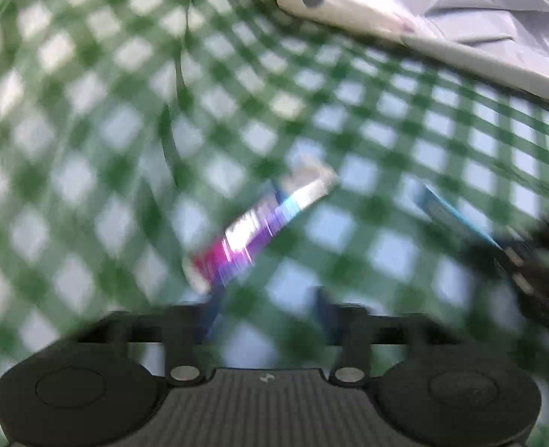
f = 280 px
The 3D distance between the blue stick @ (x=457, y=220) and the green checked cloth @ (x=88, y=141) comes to 29.4 cm.
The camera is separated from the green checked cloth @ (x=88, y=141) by 18.4 cm.
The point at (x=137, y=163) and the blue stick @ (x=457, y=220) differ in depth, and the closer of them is the blue stick @ (x=457, y=220).
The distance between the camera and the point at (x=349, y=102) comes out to 28.0 cm.
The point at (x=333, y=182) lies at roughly 23.0 cm from the camera.
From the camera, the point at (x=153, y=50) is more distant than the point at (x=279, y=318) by 3.7 cm.
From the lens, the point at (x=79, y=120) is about 17.9 cm away.
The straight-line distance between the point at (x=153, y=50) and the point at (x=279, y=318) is 27.0 cm.
